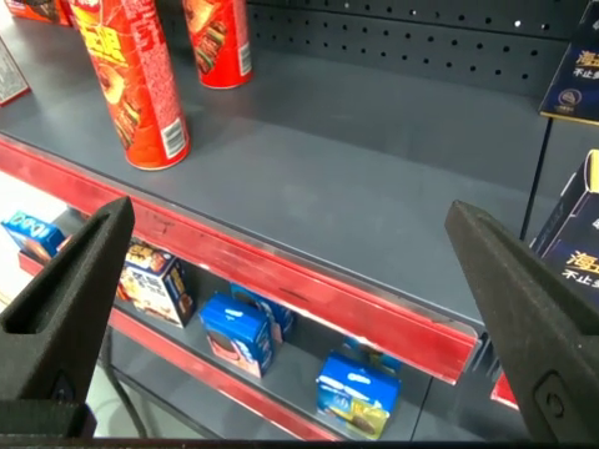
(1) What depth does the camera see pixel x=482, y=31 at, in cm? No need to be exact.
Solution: Somewhere near 41 centimetres.
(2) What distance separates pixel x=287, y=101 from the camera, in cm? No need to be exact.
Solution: Looks like 45 centimetres.
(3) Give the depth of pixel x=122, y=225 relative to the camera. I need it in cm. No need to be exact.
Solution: 11 centimetres, roughly.
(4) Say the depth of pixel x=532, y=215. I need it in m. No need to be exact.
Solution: 0.33 metres.
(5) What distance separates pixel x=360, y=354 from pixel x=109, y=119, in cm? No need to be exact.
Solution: It's about 43 centimetres.
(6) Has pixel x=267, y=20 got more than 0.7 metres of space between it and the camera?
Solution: No.
